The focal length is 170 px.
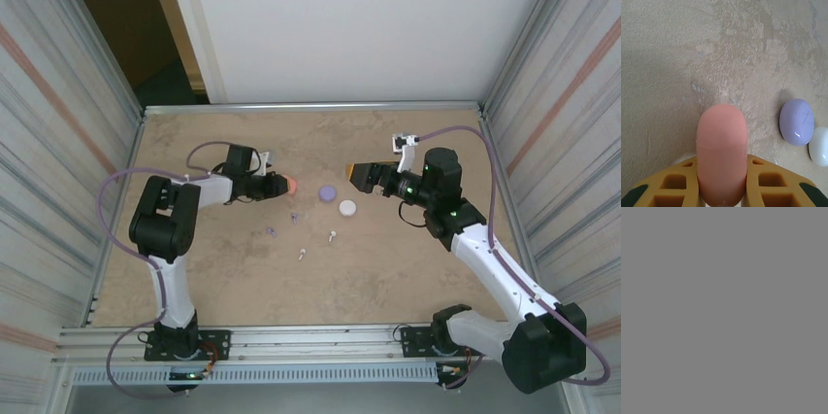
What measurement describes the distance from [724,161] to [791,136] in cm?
12.4

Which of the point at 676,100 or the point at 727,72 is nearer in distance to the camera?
the point at 676,100

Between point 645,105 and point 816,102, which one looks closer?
point 645,105

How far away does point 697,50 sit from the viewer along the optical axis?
0.116 metres

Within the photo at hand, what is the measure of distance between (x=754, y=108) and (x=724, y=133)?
0.314 ft

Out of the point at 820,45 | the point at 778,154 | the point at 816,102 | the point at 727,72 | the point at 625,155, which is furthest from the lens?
the point at 820,45

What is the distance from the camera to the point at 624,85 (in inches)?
3.36

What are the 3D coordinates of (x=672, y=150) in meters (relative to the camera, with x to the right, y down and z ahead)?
(-0.031, 0.028, 0.100)

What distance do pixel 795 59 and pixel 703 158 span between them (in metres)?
0.192

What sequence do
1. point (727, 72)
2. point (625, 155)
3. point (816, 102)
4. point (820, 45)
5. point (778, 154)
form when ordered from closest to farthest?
point (625, 155)
point (727, 72)
point (778, 154)
point (816, 102)
point (820, 45)

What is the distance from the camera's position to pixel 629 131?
0.085 metres

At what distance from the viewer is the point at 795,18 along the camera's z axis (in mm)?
217

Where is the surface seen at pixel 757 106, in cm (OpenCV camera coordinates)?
(3.0, 0.3, 15.5)

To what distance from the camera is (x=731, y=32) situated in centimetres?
13.9

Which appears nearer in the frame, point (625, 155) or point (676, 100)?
point (625, 155)

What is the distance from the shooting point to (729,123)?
6.2 cm

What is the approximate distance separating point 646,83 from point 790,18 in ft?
0.641

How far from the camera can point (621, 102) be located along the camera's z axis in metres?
0.084

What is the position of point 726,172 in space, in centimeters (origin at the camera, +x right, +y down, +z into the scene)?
(0.1, 2.5, 6.0)

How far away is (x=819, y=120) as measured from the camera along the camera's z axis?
0.247 m

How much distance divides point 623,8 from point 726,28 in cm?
7.4

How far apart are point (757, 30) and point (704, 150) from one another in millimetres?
140

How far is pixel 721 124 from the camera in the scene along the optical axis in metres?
0.061
